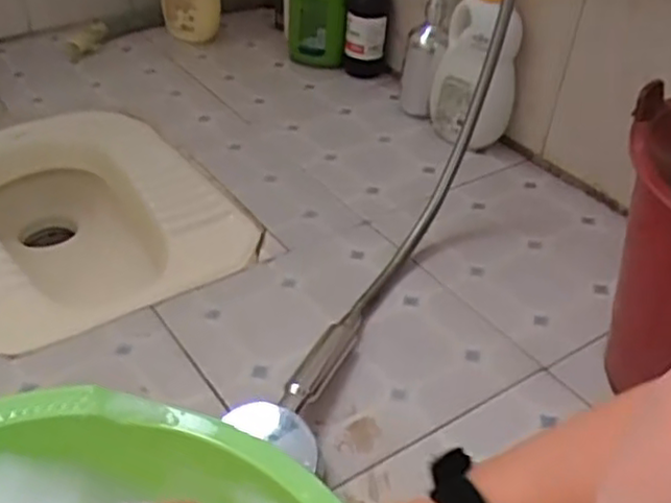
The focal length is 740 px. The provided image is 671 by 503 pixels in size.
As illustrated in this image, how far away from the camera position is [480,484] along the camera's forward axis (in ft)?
1.167

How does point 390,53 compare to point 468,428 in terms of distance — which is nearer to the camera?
point 468,428

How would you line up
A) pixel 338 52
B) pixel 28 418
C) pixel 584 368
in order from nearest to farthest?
pixel 28 418, pixel 584 368, pixel 338 52

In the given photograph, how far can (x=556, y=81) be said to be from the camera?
104.0 centimetres

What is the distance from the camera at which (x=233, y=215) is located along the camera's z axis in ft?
3.104

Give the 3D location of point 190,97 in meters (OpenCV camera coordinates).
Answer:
(-0.232, -0.246, 1.173)

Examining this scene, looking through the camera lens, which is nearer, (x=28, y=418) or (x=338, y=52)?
(x=28, y=418)

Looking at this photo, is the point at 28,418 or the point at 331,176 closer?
the point at 28,418

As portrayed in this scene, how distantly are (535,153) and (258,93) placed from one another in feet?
1.433

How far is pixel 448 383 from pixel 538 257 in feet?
0.876

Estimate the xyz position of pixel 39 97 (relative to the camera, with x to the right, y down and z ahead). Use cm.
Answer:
(-47.7, -24.8, 116.8)

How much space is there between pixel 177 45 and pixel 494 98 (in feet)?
1.916

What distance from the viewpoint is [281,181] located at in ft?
3.317

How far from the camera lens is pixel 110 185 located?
109.3 centimetres

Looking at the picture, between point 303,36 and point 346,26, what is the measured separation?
0.268ft

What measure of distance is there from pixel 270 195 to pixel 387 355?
317 mm

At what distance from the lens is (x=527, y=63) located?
1.036 meters

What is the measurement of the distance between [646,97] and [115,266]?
66.5 cm

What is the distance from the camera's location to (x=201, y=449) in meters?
0.471

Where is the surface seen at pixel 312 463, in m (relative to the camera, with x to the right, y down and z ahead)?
(-0.020, 0.186, 0.648)

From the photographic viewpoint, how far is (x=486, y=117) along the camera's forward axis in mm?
1042

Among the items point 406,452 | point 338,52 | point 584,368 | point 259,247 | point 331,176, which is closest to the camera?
point 406,452

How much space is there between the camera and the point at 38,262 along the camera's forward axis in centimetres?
109.6
